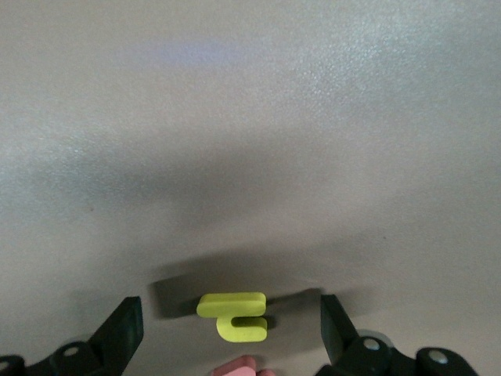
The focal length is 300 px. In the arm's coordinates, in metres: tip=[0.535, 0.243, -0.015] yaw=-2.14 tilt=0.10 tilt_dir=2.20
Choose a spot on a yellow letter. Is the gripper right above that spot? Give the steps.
Yellow letter: pixel (234, 315)
Going straight down, the gripper lands at: (232, 299)
Offset right in the image ≈ 0.003 m
Offset up in the image ≈ 0.002 m
Image right, in the arm's axes = (cos(yaw), sin(yaw)) = (cos(-2.14), sin(-2.14)) = (-0.539, -0.842)
Image up, in the arm's axes = (-sin(yaw), cos(yaw)) = (0.842, -0.539)
Move = offset right · image right + offset up · image up = 0.003 · (-0.539, -0.842) + 0.002 · (0.842, -0.539) = (0.000, -0.004) m
Goal = tip + move = (0.535, 0.243) + (0.000, -0.004) = (0.535, 0.239) m
Length of the move = √(0.000² + (-0.004)²) = 0.004 m
Lined up (within 0.02 m)? 0.004 < 0.02, so yes
